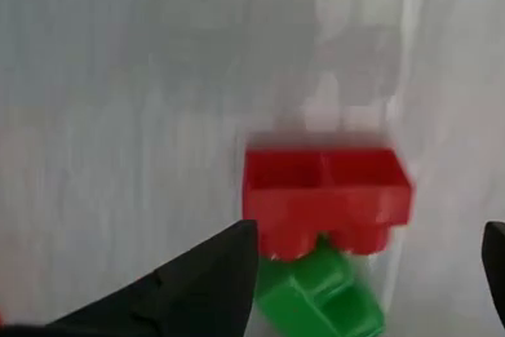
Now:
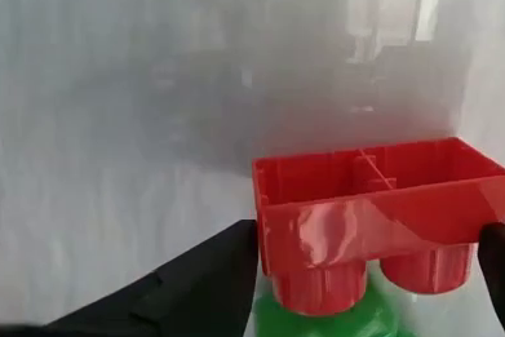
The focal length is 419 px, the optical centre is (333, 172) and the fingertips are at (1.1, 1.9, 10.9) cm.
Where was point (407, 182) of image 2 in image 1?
[347, 180]
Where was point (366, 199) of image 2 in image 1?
[315, 193]
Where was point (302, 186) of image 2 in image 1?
[280, 172]
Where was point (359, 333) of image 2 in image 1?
[324, 281]
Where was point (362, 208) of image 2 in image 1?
[313, 199]
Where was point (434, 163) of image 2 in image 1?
[370, 165]
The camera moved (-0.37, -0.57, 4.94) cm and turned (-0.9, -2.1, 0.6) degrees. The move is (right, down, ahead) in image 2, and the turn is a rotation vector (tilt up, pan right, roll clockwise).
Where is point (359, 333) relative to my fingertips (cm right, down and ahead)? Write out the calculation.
Match in image 1: (324, 281)
Lens distortion: small
With the camera's turn undone = (324, 281) rotated by (0.9, 2.1, -0.6) degrees = (340, 274)
Disparity in y = 274 - 333 = -59 px
Pixels from centre = 274 - 172 = 102 px
Depth = (focal length * move down - pixels from centre * move ahead) / disparity = (419 * (-0.57) - 102 * 4.94) / (-59) = (-238.83 - 503.88) / (-59) = -742.71 / (-59) = 12.6 cm
Right of the camera = (x - centre x) * depth / focal length = (359 - 333) * 12.6 / 419 = 0.8 cm
Down from the camera = (y - centre y) * depth / focal length = (333 - 172) * 12.6 / 419 = 4.8 cm
Offset = (right, down, depth) - fingertips = (0.8, 4.8, 12.6) - (1.1, 1.9, 10.9) = (-0.3, 2.9, 1.7) cm
Between the fingers? no
